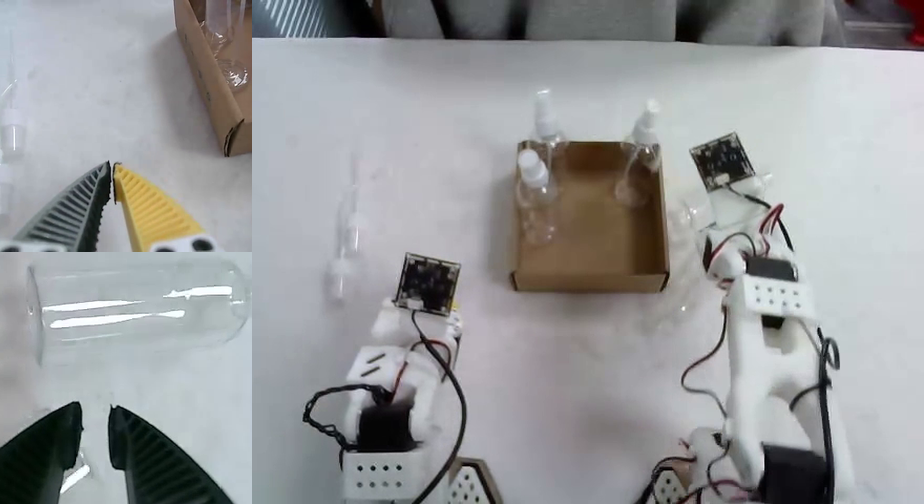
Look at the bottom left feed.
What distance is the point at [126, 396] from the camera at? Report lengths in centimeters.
Depth: 21.3 cm.

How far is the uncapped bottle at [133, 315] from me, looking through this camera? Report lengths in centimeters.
Maybe 22.1 cm.

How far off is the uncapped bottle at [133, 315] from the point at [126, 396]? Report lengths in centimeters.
Roughly 4.4 cm.

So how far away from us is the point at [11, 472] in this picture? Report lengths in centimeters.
Roughly 10.3 cm from the viewpoint.

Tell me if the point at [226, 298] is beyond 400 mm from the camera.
No.

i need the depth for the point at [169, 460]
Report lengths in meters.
Its depth is about 0.112 m.

